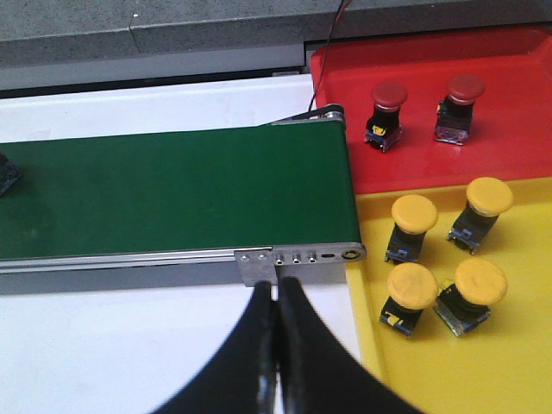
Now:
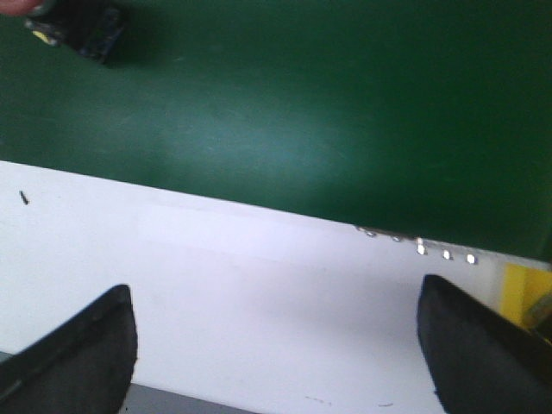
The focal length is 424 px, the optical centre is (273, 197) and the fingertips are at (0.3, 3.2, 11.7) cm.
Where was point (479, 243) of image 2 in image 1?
[311, 240]
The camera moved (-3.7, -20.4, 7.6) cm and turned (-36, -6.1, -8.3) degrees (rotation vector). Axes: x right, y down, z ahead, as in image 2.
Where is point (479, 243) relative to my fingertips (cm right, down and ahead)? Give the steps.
Match in image 1: (311, 240)
Lens distortion: small
With the camera's turn undone = (311, 240) rotated by (36, 6.1, 8.3) degrees = (382, -40)
Shift in y = -40 - 243 = -283 px
Pixels from centre = -40 - 197 = -237 px
Depth = (focal length × move down - pixels from centre × move ahead) / shift = (424 × (-20.4) - (-237) × 7.6) / (-283) = (-8649.6 - (-1801.2)) / (-283) = -6848.4 / (-283) = 24.2 cm
Right of the camera = (x - centre x) × depth / focal length = (479 - 273) × 24.2 / 424 = 11.8 cm
Down from the camera = (y - centre y) × depth / focal length = (243 - 197) × 24.2 / 424 = 2.6 cm
From the fingertips = (right, down, depth) - fingertips = (11.8, 2.6, 24.2) - (0.3, 3.2, 11.7) = (11.5, -0.6, 12.5) cm
Between the fingers? no
